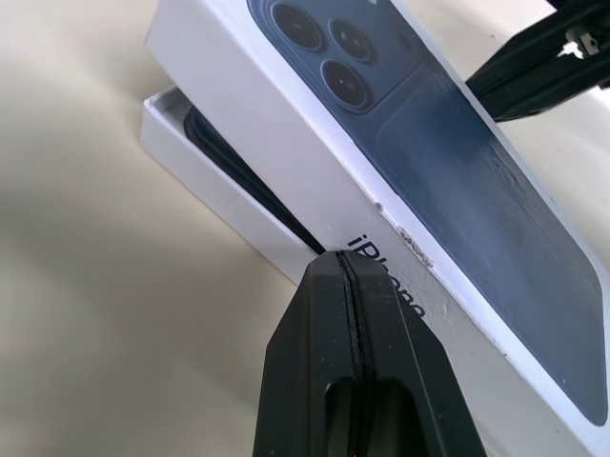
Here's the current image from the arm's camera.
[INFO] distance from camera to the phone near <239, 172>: 11.3 cm
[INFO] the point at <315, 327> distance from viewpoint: 6.3 cm
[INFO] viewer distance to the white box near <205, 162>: 11.5 cm
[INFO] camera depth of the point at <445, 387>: 5.9 cm
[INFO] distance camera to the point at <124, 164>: 12.7 cm
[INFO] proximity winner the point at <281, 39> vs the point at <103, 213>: the point at <281, 39>
